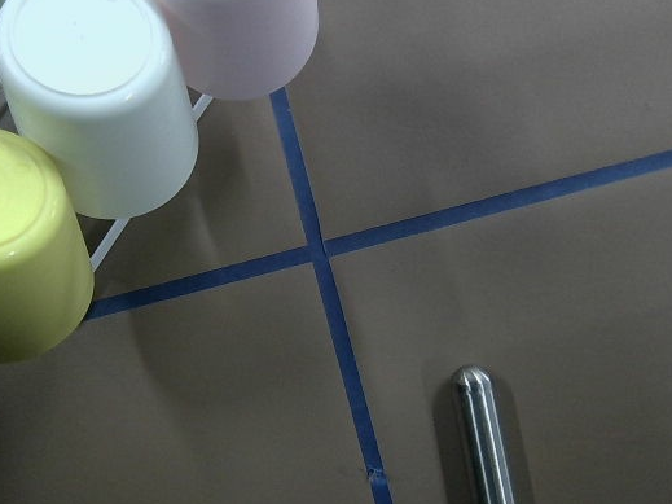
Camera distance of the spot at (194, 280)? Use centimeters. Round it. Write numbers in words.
thirty-five centimetres

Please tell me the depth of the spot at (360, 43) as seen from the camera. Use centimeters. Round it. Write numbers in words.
thirty-five centimetres

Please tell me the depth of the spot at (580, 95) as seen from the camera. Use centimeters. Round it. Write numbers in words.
thirty-five centimetres

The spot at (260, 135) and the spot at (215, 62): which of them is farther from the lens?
the spot at (260, 135)

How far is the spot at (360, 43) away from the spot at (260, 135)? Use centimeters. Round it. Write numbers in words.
eight centimetres

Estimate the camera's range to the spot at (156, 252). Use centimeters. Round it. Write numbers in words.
thirty-five centimetres

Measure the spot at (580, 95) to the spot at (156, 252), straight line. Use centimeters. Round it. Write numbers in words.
twenty-six centimetres

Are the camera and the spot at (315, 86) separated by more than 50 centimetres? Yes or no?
no

